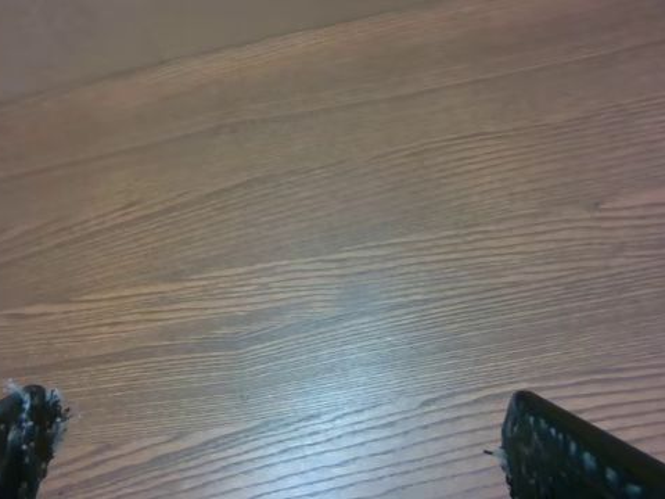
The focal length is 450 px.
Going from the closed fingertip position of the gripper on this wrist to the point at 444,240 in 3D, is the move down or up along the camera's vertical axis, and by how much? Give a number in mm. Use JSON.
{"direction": "up", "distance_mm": 44}

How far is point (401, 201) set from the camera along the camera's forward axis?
1.692ft

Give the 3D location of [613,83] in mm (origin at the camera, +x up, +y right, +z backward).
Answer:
(198, 333, -569)

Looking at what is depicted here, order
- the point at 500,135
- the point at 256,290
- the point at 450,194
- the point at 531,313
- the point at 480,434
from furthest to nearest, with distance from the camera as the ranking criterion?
the point at 500,135
the point at 450,194
the point at 256,290
the point at 531,313
the point at 480,434

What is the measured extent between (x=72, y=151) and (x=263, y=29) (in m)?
0.334

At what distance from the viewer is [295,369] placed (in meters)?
0.436

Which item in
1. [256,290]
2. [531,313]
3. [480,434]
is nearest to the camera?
[480,434]

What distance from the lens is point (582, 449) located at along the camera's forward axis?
0.077m

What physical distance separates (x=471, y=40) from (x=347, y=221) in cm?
32.8

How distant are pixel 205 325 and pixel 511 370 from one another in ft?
0.980

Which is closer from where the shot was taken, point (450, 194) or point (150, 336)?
point (150, 336)

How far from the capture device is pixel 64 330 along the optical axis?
474mm

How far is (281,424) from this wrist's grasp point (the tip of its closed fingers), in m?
0.345

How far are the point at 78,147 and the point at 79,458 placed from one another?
1.368 feet

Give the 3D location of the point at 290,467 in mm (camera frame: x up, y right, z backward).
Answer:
(-193, -38, -396)

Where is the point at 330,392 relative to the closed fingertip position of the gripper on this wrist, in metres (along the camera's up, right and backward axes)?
(-0.100, 0.007, -0.329)

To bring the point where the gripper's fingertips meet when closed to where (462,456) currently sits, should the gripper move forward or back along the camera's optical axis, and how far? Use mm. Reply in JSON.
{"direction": "forward", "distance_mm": 298}

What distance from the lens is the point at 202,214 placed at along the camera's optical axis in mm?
532

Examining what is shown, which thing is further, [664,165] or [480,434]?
[664,165]

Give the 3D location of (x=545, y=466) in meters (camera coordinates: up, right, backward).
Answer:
(-0.040, 0.039, -0.086)

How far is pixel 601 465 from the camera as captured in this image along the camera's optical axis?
0.072 m

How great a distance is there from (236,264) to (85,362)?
0.192 m

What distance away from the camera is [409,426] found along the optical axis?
406 mm

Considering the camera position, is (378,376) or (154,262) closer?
(378,376)

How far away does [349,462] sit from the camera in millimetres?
395

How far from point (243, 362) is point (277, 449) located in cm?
8.8

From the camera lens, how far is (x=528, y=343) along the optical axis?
1.417 ft
